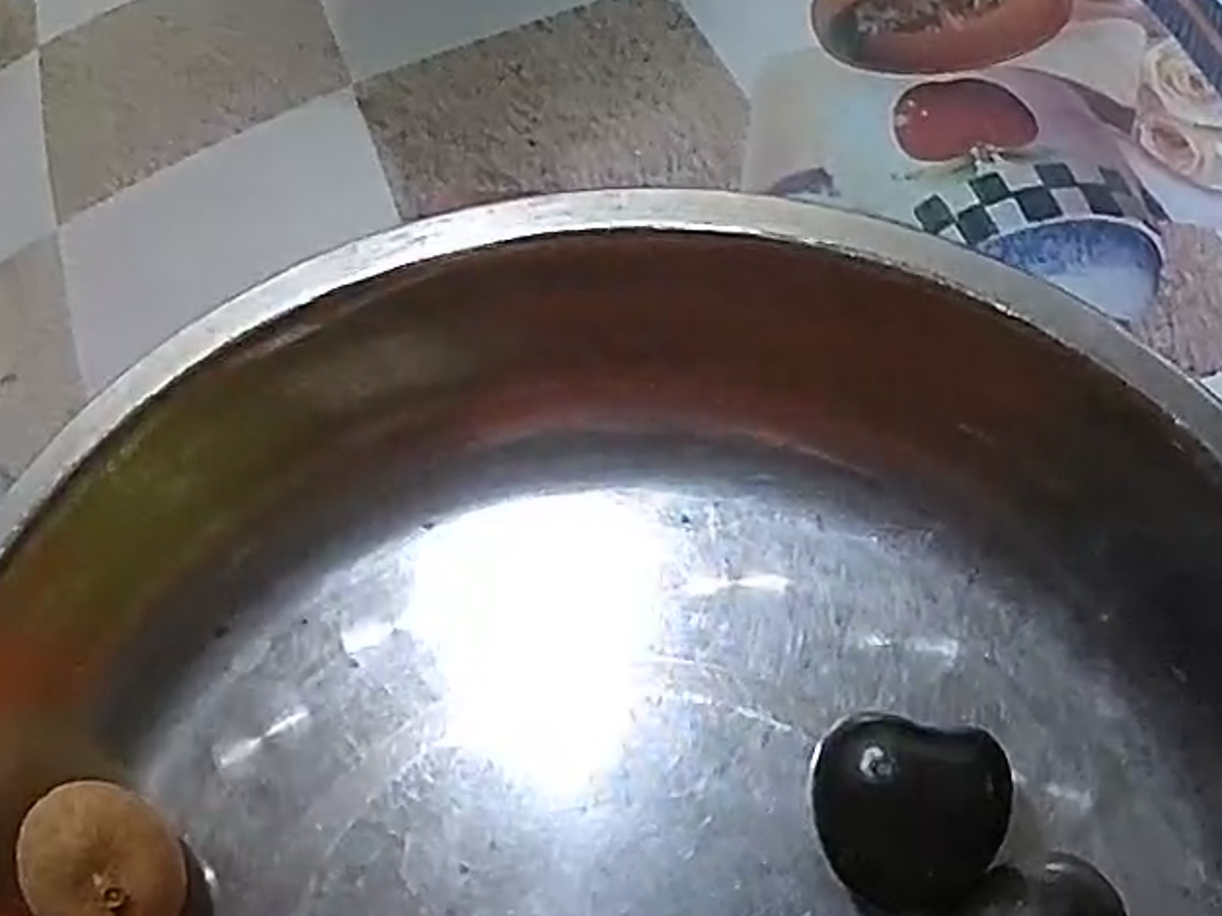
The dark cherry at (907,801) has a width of 2.5 cm.
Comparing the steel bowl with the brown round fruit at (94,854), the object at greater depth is the steel bowl.
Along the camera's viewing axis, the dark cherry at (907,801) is 14.6 cm out.
